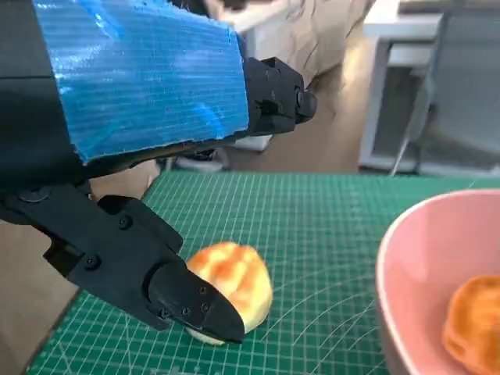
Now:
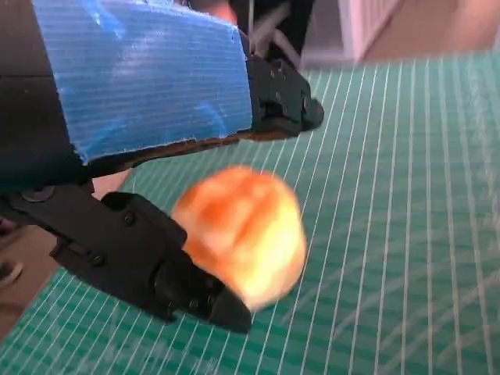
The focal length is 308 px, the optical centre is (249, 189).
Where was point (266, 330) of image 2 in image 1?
[251, 346]
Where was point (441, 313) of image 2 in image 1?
[348, 327]
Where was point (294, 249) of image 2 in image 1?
[268, 293]
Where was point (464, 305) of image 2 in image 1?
[359, 322]
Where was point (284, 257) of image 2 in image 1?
[265, 298]
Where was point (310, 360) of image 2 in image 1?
[281, 363]
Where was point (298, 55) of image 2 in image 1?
hidden
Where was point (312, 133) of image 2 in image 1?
[261, 220]
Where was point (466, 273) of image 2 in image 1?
[359, 304]
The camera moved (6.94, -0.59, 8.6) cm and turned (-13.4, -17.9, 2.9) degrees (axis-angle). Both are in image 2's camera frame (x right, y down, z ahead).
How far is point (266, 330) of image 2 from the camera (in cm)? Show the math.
Same point in image 1: (251, 346)
Lens distortion: small
Corrected for the turn = (251, 346) rotated by (13.4, 17.9, -2.9) degrees = (353, 266)
Parallax in x = 353 − 266 = 87 px
Pixels from centre = 353 − 249 = 104 px
Depth = (focal length × move right − pixels from centre × move ahead) ÷ parallax = (308 × 6.94 − 104 × 8.6) ÷ 87 = (2137.52 − 894.4) ÷ 87 = 1243.12 ÷ 87 = 14.3 cm
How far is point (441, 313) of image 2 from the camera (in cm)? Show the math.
Same point in image 1: (348, 327)
Lens distortion: small
Corrected for the turn = (348, 327) rotated by (13.4, 17.9, -2.9) degrees = (463, 254)
Parallax in y = 254 − 313 = -59 px
Pixels from centre = 254 − 189 = 65 px
Depth = (focal length × move down − pixels from centre × move ahead) ÷ parallax = (308 × (-0.59) − 65 × 8.6) ÷ (-59) = (-181.72 − 559) ÷ (-59) = -740.72 ÷ (-59) = 12.6 cm
